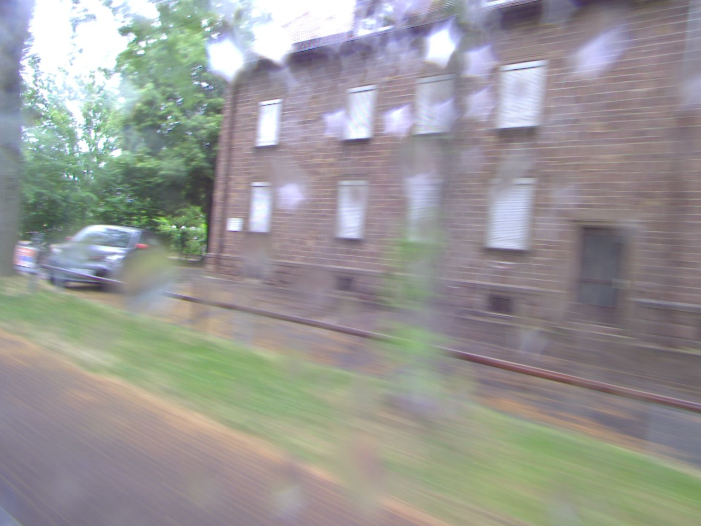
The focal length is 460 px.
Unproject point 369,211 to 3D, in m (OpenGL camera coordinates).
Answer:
(0.66, 1.63, -15.13)

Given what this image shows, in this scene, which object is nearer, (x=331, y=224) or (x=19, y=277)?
(x=19, y=277)

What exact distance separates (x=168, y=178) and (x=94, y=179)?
367cm

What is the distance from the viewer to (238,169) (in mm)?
18951

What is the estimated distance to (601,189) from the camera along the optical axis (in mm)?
11217

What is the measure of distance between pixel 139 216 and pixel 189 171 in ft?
10.9

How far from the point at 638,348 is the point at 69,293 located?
40.8ft

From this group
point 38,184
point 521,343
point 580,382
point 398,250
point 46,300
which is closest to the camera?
point 580,382

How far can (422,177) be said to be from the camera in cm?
1407

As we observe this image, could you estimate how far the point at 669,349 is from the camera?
9991mm

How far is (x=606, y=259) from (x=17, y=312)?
12.1 meters

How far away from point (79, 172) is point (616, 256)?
21190mm

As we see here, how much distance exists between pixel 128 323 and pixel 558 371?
6703 millimetres

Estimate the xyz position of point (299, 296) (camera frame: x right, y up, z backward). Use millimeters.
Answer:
(-1615, -1040, -14661)

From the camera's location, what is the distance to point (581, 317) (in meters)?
11.5

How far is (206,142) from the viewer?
23.9 metres

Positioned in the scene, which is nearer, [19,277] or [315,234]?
[19,277]

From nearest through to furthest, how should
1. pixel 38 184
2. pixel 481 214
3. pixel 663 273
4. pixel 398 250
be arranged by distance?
pixel 663 273 < pixel 481 214 < pixel 398 250 < pixel 38 184

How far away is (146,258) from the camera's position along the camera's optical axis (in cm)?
1202

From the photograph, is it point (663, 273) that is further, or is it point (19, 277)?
point (663, 273)

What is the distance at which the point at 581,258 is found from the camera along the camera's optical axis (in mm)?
11537

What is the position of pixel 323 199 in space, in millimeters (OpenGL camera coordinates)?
(-950, 2172, -16340)

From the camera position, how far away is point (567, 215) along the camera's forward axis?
456 inches
